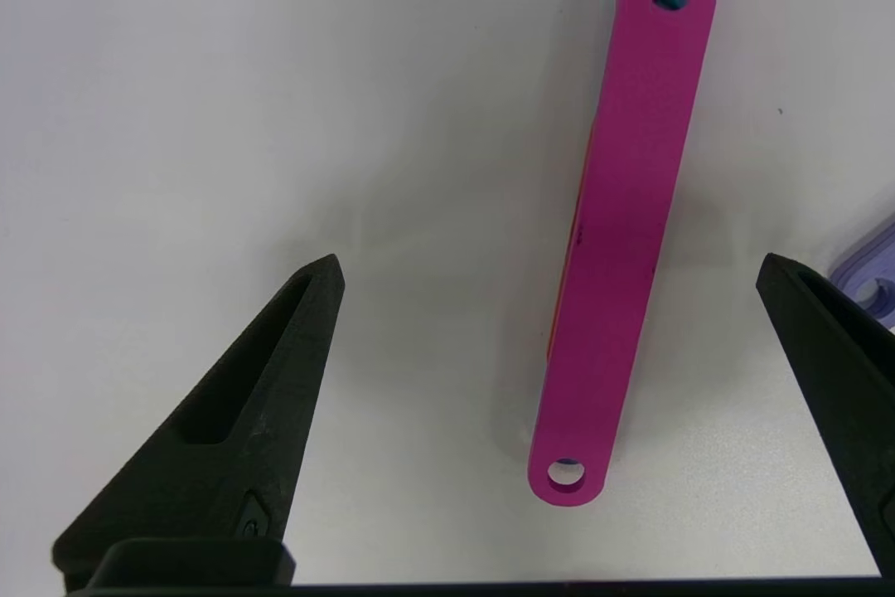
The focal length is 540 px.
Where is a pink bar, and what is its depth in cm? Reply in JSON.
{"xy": [657, 44], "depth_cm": 11.0}
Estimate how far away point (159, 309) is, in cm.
14.1
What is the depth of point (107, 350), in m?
0.14
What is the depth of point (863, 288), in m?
0.13
